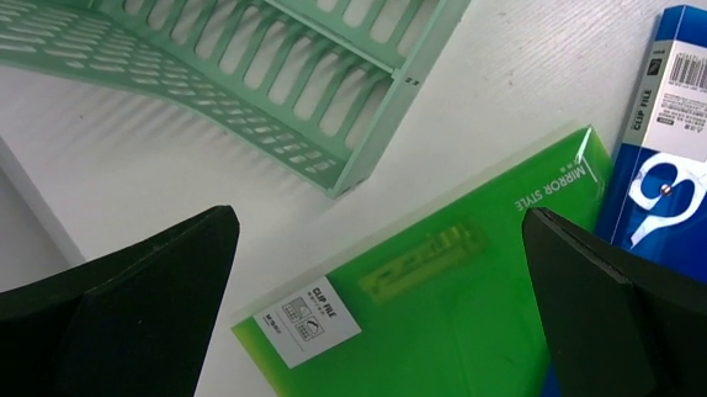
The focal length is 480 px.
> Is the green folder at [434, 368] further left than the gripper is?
no
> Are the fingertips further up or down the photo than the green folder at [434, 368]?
The fingertips are further up in the photo.
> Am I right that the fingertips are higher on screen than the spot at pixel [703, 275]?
Yes.
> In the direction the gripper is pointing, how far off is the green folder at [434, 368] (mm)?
About 28 mm along the axis.
